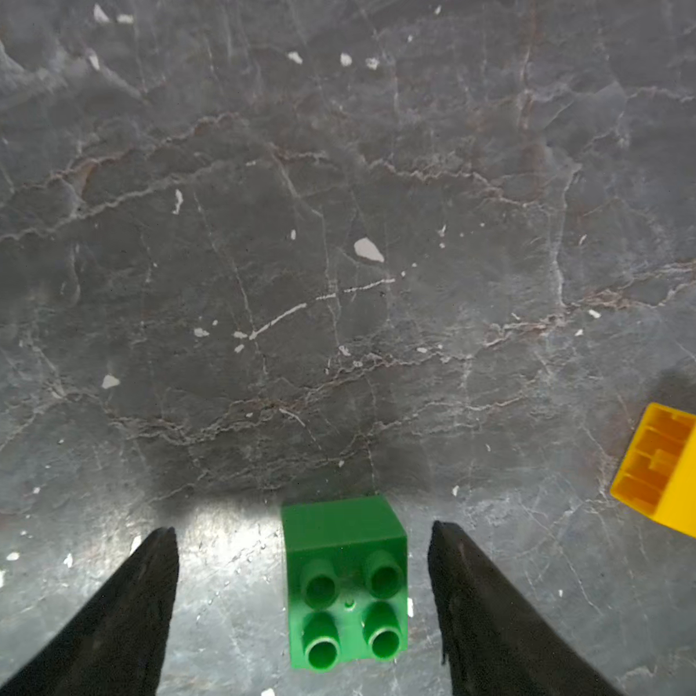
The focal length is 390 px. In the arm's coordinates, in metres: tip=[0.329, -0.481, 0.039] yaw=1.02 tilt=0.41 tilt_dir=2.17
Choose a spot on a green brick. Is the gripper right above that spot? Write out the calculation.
Green brick: pixel (346, 537)
Spot straight below the gripper: (305, 552)
Error right in the picture ≈ 0.010 m
Error up in the picture ≈ 0.004 m
Picture right, in the arm's axes = (cos(yaw), sin(yaw)) = (cos(1.02), sin(1.02)) = (0.523, 0.852)
Picture up, in the arm's axes = (-sin(yaw), cos(yaw)) = (-0.852, 0.523)
Move = error right × picture right + error up × picture up = 0.010 × (0.523, 0.852) + 0.004 × (-0.852, 0.523) = (0.002, 0.011) m
Goal = tip + move = (0.329, -0.481) + (0.002, 0.011) = (0.331, -0.470) m
Distance to move = √(0.002² + 0.011²) = 0.011 m
Lined up (within 0.02 m)? 0.011 < 0.02, so yes
